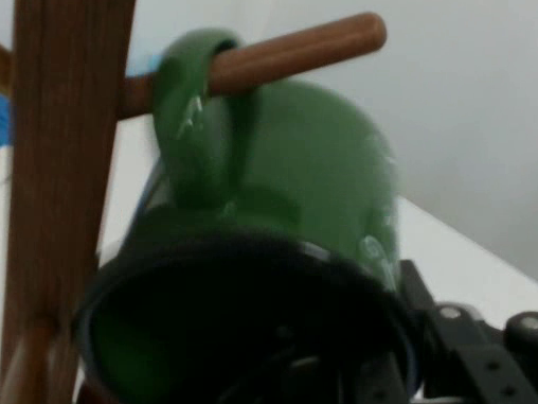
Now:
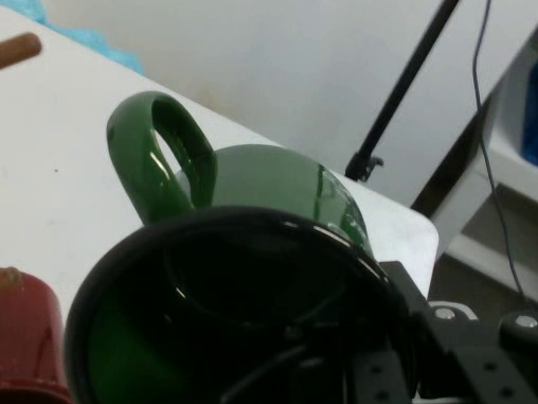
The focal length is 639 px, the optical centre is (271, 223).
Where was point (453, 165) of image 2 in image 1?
out of view
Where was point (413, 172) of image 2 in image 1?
out of view
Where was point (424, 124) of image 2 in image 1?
out of view
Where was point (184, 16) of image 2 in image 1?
[383, 114]
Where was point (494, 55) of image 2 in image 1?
out of view
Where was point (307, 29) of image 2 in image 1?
[522, 137]
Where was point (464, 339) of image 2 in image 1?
on the gripper
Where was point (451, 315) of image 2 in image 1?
on the gripper
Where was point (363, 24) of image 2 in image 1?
out of view
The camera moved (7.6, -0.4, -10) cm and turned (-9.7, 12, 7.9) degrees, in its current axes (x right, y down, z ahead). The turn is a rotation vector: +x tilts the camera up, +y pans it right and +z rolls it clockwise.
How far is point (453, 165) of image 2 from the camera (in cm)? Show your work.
Match in image 1: out of view, so can't triangulate
Estimated depth ≈ 164.9 cm
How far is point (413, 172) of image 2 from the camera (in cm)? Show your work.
Match in image 1: out of view, so can't triangulate
Estimated depth ≈ 124.4 cm
